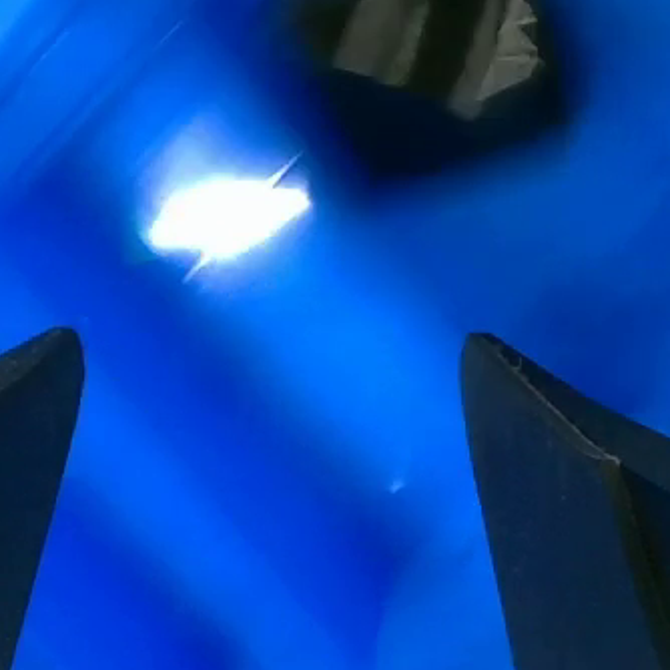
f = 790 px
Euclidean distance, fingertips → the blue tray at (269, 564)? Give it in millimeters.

158mm

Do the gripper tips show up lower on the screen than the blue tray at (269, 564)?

no

